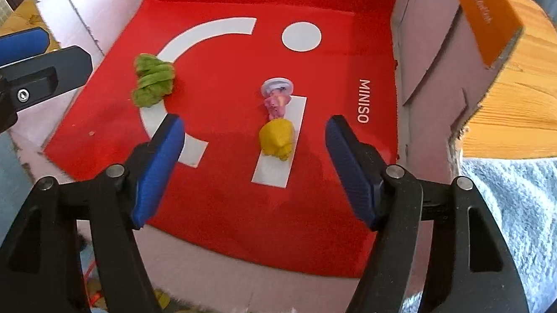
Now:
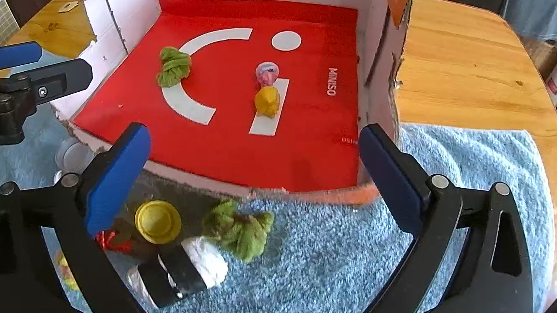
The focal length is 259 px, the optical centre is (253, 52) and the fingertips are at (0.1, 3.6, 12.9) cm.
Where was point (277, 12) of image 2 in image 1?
out of view
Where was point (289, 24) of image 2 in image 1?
[304, 13]
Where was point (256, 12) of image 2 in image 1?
out of view
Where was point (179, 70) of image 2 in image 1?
[158, 87]
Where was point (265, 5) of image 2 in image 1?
out of view
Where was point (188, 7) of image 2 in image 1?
out of view
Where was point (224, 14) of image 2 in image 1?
out of view
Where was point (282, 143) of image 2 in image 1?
[296, 197]
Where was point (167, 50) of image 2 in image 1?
[142, 59]
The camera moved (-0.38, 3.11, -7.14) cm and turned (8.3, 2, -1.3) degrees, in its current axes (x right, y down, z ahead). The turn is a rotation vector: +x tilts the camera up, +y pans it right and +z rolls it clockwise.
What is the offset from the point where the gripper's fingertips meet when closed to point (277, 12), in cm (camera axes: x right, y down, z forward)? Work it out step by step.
In image 1: out of view, so can't triangulate
Depth ≈ 30.3 cm
Right of the camera = (x - centre x) * depth / focal length = (277 - 253) * 30.3 / 259 = 2.8 cm
Down from the camera = (y - centre y) * depth / focal length = (12 - 52) * 30.3 / 259 = -4.7 cm
Offset = (right, down, depth) - fingertips = (2.8, -4.7, 30.3) - (0.1, 3.6, 12.9) = (2.7, -8.3, 17.4) cm
Is that point where the fingertips would close? no
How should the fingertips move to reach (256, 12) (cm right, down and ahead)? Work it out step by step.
In image 1: out of view, so can't triangulate
Depth ≈ 31.0 cm
Right of the camera = (x - centre x) * depth / focal length = (256 - 253) * 31.0 / 259 = 0.4 cm
Down from the camera = (y - centre y) * depth / focal length = (12 - 52) * 31.0 / 259 = -4.8 cm
Offset = (right, down, depth) - fingertips = (0.4, -4.8, 31.0) - (0.1, 3.6, 12.9) = (0.3, -8.4, 18.1) cm
Is that point where the fingertips would close? no
